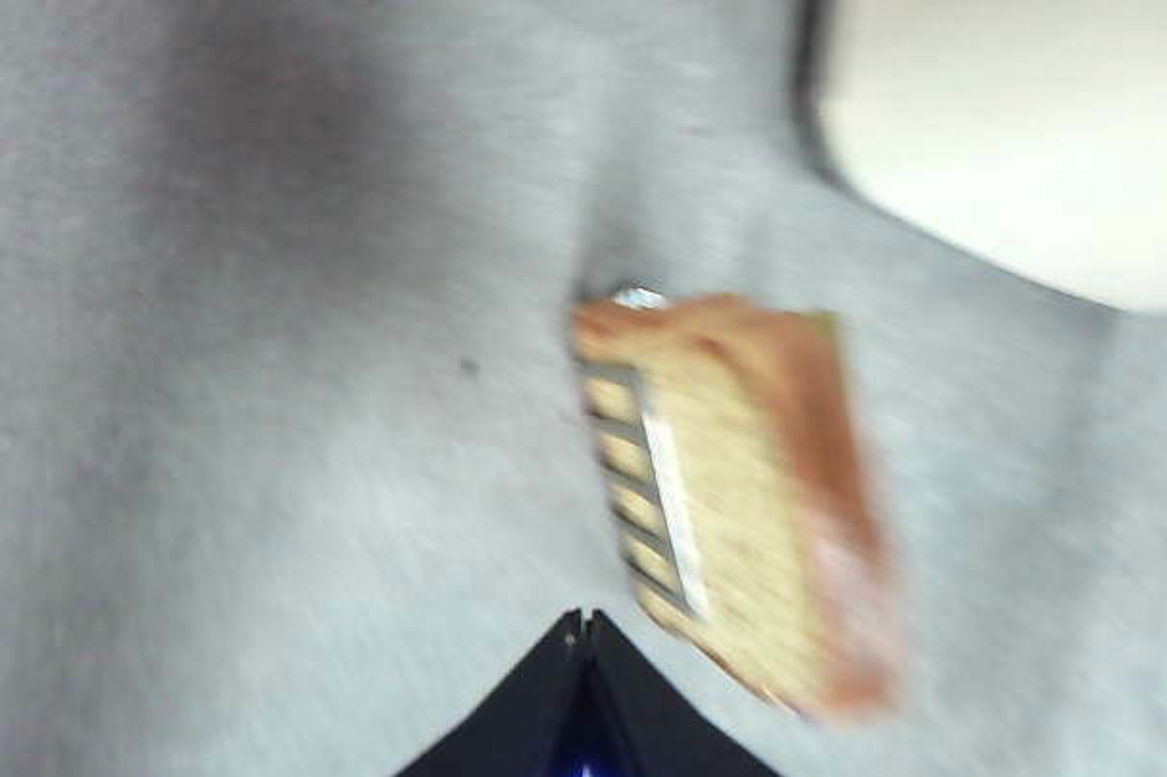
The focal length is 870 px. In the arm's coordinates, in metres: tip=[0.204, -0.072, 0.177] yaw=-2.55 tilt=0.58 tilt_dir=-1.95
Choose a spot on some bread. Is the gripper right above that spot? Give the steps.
Bread: pixel (762, 504)
Where the gripper would land: (336, 543)
Error right in the picture ≈ 0.069 m
Error up in the picture ≈ 0.017 m
Picture right, in the arm's axes = (cos(yaw), sin(yaw)) = (cos(-2.55), sin(-2.55)) = (-0.830, -0.558)
Picture up, in the arm's axes = (-sin(yaw), cos(yaw)) = (0.558, -0.830)
Move = error right × picture right + error up × picture up = 0.069 × (-0.830, -0.558) + 0.017 × (0.558, -0.830) = (-0.048, -0.053) m
New position = tip + move = (0.204, -0.072) + (-0.048, -0.053) = (0.156, -0.125) m
Length of the move = √((-0.048)² + (-0.053)²) = 0.072 m
Lined up (within 0.02 m)? 0.072 ≥ 0.02, so no
